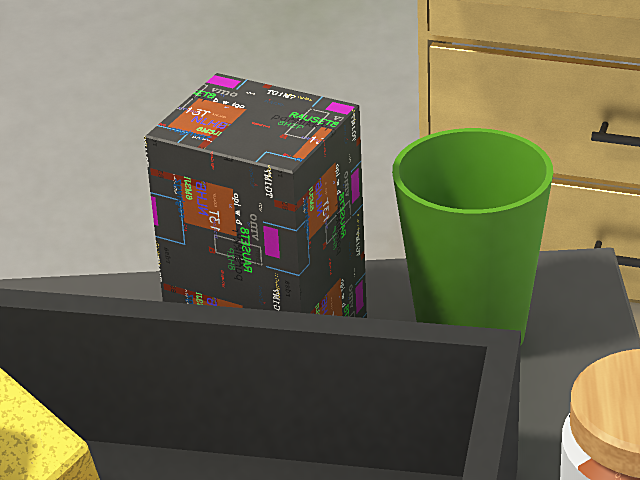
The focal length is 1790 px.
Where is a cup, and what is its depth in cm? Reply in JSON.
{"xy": [472, 245], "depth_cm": 79.4}
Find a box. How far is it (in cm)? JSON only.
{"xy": [259, 200], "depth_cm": 75.9}
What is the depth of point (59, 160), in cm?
258.8
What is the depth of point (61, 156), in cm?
259.7
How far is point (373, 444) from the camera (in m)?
0.774
